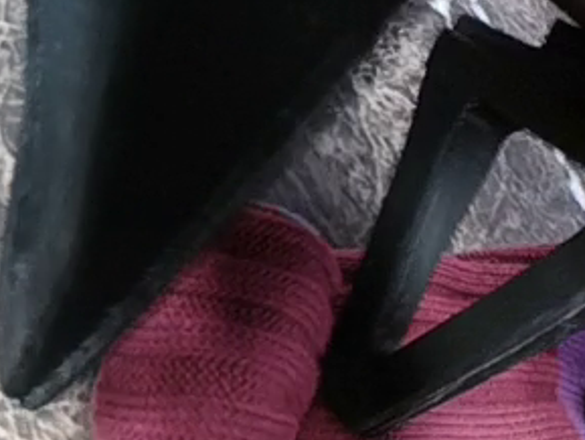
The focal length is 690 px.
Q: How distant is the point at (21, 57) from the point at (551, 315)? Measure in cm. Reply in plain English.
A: Estimated: 11.9 cm.
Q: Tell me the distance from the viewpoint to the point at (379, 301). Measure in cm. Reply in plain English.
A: The camera is 12.0 cm from the point at (379, 301).
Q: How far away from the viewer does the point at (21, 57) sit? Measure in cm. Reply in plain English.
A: Roughly 14.3 cm from the viewpoint.
